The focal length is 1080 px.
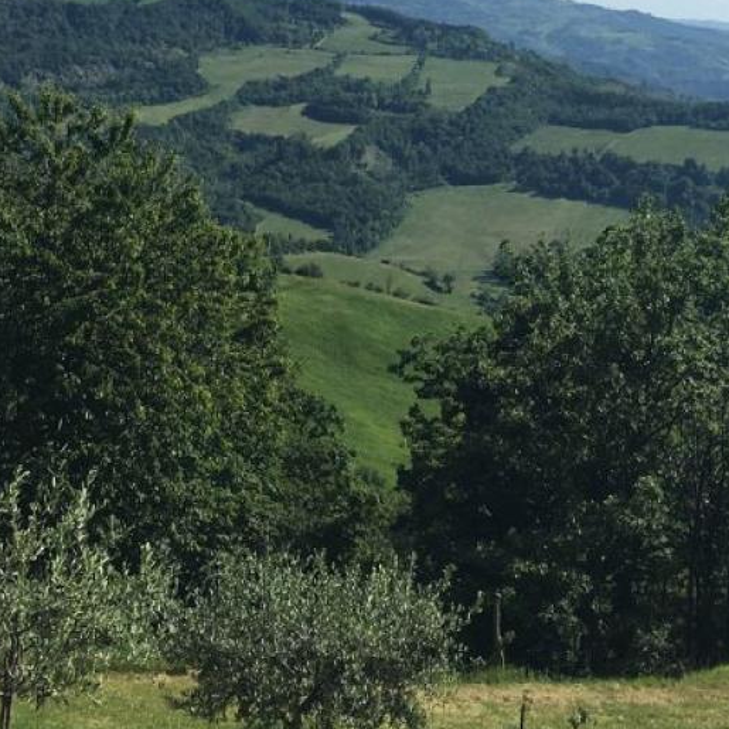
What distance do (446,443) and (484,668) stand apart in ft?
36.0

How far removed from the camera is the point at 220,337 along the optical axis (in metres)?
42.7

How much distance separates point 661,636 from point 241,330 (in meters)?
22.7

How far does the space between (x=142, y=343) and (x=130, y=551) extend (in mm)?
7765

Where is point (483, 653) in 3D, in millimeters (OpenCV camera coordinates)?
(4818, 11652, 44112)

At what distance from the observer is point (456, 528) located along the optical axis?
45.8 meters

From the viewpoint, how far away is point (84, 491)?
16.0 metres

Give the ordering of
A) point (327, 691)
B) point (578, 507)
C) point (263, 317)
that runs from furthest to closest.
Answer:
point (263, 317), point (578, 507), point (327, 691)

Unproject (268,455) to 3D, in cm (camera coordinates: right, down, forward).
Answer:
(-422, 398, 4835)

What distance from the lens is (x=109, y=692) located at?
31.8 meters

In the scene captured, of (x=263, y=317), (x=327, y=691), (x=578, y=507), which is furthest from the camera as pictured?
(x=263, y=317)

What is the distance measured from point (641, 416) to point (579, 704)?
12492 mm

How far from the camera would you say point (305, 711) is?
715 inches

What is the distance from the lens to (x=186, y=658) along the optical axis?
18625mm

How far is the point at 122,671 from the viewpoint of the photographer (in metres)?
34.4

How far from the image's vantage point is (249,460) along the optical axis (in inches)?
1837

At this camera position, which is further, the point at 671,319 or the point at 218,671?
the point at 671,319

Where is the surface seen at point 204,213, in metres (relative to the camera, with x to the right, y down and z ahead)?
(-6.92, -6.58, 47.30)

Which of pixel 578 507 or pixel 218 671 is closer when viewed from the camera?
pixel 218 671

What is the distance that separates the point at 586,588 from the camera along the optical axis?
40247 millimetres

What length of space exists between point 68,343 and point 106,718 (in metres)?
11.1

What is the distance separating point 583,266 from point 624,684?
56.2 feet
